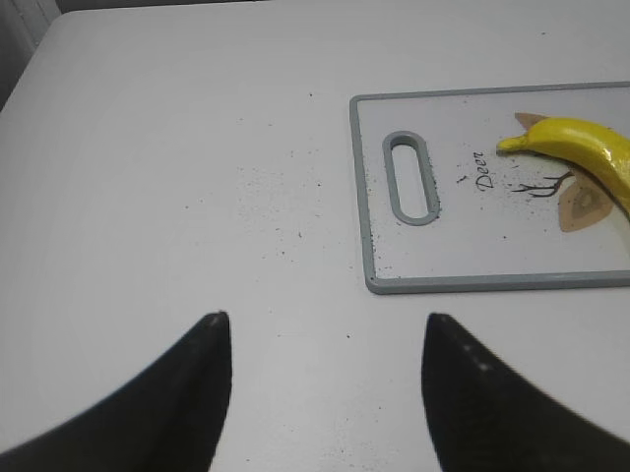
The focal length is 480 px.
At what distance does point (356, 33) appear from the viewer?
0.574 metres

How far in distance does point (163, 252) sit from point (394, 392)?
21.4cm

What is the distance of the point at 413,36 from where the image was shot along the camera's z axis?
0.565 m

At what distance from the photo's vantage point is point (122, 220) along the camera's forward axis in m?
0.423

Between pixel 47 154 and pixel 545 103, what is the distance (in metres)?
0.491

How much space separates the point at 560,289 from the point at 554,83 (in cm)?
24.8

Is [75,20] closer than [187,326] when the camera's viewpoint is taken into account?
No

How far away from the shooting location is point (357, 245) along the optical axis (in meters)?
0.397

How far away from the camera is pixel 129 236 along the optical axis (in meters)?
0.413

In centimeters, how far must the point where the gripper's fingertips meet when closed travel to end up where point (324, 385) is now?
22.5

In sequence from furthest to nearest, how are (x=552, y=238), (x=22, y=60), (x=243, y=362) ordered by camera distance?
1. (x=22, y=60)
2. (x=552, y=238)
3. (x=243, y=362)

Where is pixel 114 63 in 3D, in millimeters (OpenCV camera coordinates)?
(-234, -182, 560)

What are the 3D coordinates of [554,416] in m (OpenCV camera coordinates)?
(0.037, 0.030, 0.076)

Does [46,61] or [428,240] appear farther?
[46,61]

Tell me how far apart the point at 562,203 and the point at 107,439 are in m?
0.415

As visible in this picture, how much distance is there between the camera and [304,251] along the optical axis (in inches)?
15.60

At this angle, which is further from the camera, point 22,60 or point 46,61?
point 22,60

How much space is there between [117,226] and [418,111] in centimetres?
30.3

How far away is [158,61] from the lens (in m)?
0.559

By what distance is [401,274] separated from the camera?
373mm

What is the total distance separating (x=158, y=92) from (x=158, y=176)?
12.3 cm

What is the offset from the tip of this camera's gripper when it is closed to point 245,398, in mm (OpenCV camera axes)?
(-51, 87, 207)

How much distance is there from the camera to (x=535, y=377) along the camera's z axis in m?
0.328

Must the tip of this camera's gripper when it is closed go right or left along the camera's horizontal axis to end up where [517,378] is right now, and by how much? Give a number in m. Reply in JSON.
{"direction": "right", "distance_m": 0.034}

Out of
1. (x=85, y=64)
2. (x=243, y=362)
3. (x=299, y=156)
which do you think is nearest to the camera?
(x=243, y=362)

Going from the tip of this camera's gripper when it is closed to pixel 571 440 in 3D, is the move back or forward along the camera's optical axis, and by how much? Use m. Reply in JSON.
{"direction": "back", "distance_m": 0.051}

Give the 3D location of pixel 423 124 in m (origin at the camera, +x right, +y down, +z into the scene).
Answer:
(0.103, -0.095, 0.472)
